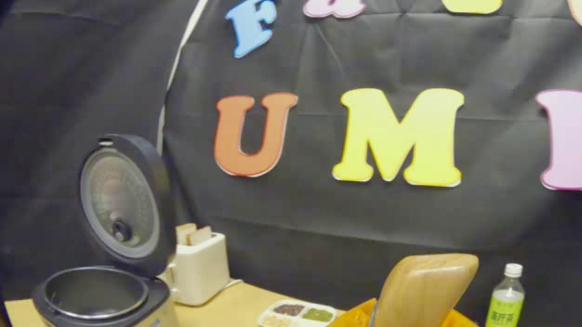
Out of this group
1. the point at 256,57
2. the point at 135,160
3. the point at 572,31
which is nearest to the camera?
the point at 135,160

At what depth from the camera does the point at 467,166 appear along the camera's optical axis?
2.157ft

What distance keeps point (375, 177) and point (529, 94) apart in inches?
20.01

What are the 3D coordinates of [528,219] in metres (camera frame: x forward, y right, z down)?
(0.543, 0.565, 0.153)

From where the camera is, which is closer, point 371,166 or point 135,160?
point 135,160

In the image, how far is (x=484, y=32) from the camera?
677 mm

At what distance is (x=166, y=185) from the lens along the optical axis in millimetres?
471

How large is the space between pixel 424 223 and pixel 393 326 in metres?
0.694

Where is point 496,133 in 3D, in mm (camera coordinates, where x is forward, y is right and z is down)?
(625, 513, -99)

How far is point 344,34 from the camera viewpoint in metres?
0.890

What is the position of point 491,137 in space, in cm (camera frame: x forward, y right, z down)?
(63.2, 49.9, -8.7)

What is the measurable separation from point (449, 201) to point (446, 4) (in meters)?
0.723

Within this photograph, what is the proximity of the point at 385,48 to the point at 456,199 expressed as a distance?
55.4cm

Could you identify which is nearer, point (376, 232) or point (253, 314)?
point (253, 314)

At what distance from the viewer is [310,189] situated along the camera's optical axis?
86.3 centimetres

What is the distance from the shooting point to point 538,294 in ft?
1.607

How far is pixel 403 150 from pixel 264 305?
0.592 m

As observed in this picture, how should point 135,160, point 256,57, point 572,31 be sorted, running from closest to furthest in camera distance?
1. point 135,160
2. point 572,31
3. point 256,57

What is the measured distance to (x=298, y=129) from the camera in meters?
0.903

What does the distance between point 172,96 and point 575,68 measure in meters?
1.429

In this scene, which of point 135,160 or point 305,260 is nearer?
point 135,160

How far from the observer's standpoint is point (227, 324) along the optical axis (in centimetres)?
56.7

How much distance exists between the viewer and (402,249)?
2.349 feet
